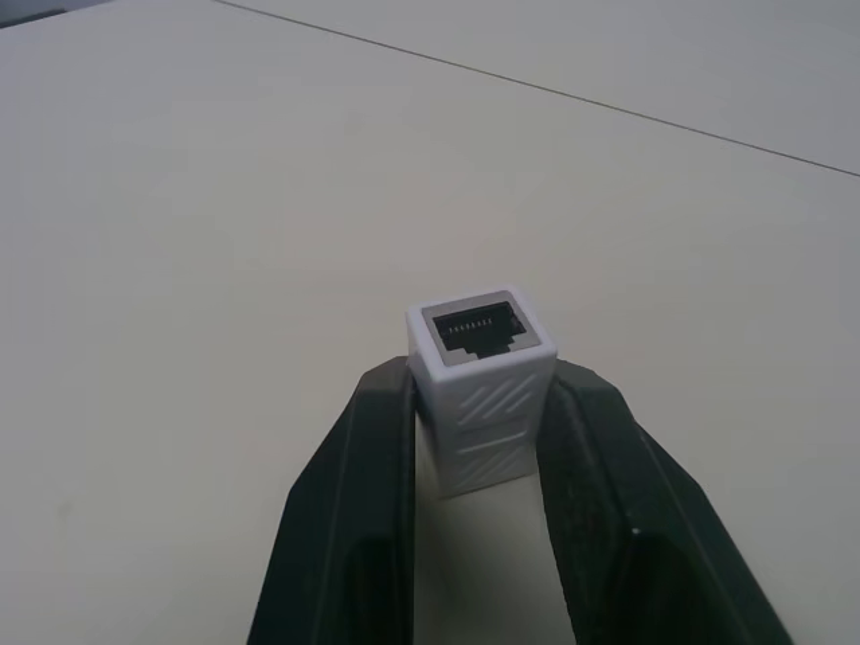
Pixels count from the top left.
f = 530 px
The coupler is approximately 0.8 inches in width.
Seen from the camera, the coupler lies at a depth of 3.1 inches.
